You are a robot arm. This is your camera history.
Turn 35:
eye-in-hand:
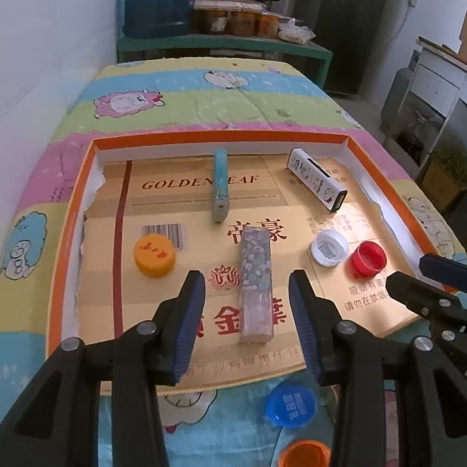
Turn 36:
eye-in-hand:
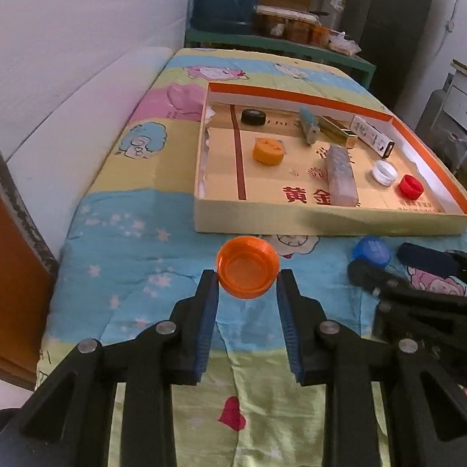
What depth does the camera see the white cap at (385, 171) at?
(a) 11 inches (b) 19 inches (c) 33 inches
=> a
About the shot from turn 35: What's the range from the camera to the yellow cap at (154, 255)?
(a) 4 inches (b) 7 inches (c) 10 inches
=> b
